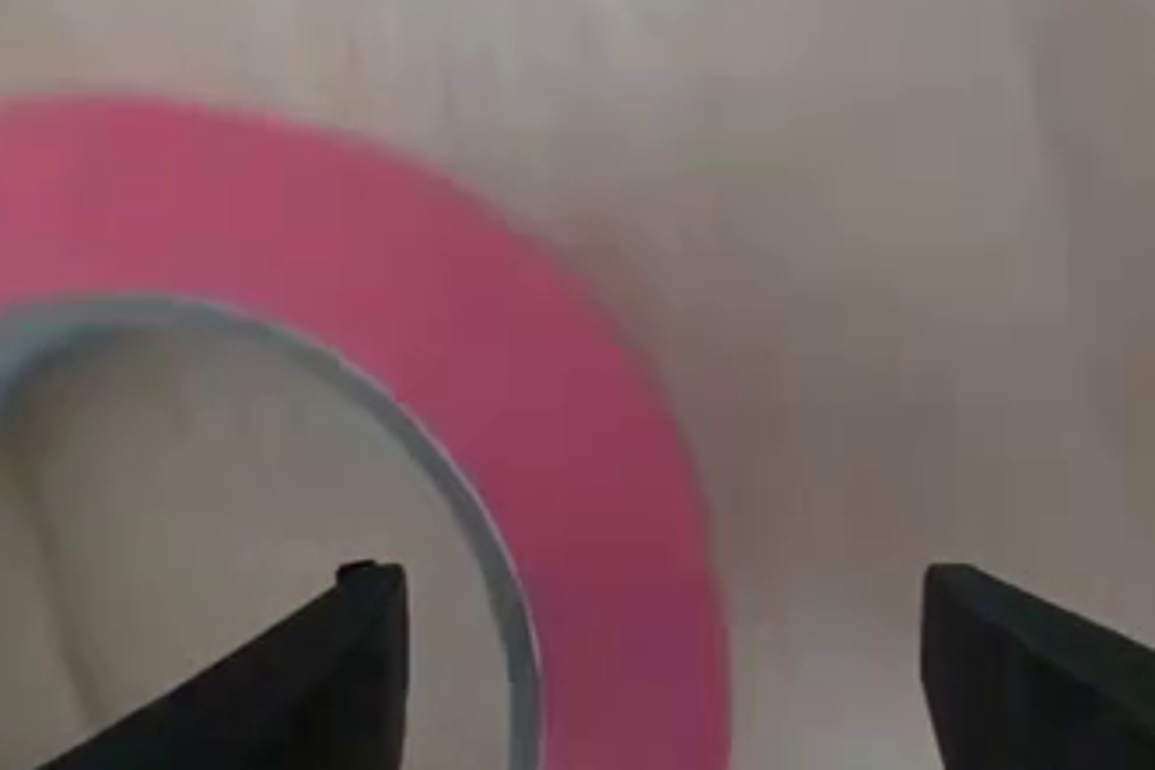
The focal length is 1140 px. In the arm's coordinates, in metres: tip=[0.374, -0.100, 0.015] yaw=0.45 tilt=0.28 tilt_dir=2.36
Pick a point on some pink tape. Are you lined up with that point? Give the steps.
Pink tape: pixel (110, 194)
Going straight down, the gripper lands at: (678, 624)
Error right in the picture ≈ -0.053 m
Error up in the picture ≈ 0.041 m
Picture right, in the arm's axes = (cos(yaw), sin(yaw)) = (cos(0.45), sin(0.45)) = (0.900, 0.435)
Picture up, in the arm's axes = (-sin(yaw), cos(yaw)) = (-0.435, 0.900)
Move = error right × picture right + error up × picture up = -0.053 × (0.900, 0.435) + 0.041 × (-0.435, 0.900) = (-0.066, 0.014) m
Target = tip + move = (0.374, -0.100) + (-0.066, 0.014) = (0.308, -0.086) m
Length of the move = √((-0.066)² + 0.014²) = 0.067 m
Lined up (within 0.02 m)? 0.067 ≥ 0.02, so no
